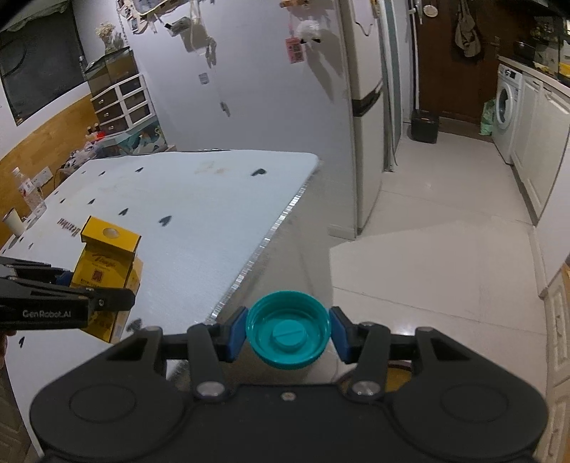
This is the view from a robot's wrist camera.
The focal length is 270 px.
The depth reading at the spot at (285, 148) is 1155 mm.
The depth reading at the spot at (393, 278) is 1159 mm.
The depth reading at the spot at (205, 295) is 304 mm.
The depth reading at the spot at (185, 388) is 232 mm.
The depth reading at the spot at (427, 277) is 1123 mm.
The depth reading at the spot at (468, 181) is 1562 mm.
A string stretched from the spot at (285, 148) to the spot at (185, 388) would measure 1102 mm.
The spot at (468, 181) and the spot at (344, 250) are 1142 mm apart.
